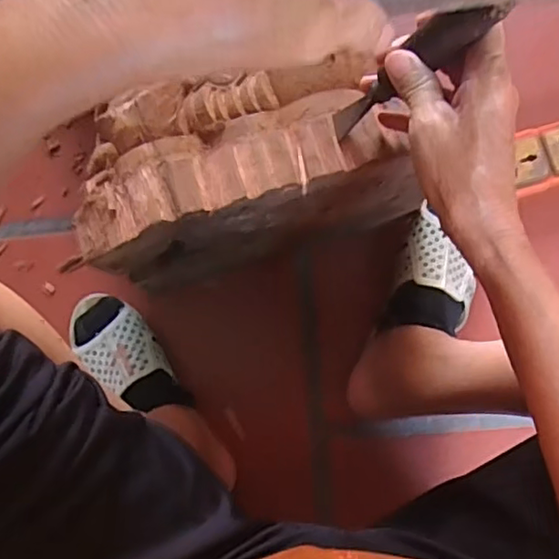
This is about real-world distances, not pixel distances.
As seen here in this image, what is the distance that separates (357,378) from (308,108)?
0.265m

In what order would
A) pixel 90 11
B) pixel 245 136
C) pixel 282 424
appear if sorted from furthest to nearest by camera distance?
pixel 282 424
pixel 245 136
pixel 90 11

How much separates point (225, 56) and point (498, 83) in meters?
0.190

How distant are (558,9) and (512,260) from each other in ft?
1.590

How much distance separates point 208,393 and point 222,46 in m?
0.497

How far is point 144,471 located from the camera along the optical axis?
1.213 feet

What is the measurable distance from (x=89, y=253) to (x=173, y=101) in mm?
134

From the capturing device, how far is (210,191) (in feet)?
1.445

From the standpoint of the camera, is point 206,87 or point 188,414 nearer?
point 206,87

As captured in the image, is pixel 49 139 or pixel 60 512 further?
pixel 49 139

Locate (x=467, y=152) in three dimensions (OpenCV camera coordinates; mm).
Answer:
(101, -68, 329)

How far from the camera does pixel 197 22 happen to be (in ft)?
0.630

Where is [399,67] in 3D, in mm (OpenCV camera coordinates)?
(70, -123, 357)

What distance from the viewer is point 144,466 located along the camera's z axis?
37.2 centimetres

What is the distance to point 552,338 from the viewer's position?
1.052 ft

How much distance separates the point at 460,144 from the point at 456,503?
0.240 meters

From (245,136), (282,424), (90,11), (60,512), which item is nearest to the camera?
(90,11)

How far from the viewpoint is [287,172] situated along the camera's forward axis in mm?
434

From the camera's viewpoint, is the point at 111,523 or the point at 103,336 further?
the point at 103,336

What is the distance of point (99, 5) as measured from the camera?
7.20 inches

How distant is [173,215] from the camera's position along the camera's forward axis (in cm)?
43.8

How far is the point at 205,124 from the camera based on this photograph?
462mm

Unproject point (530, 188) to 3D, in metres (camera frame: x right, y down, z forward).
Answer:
(0.250, -0.091, 0.611)
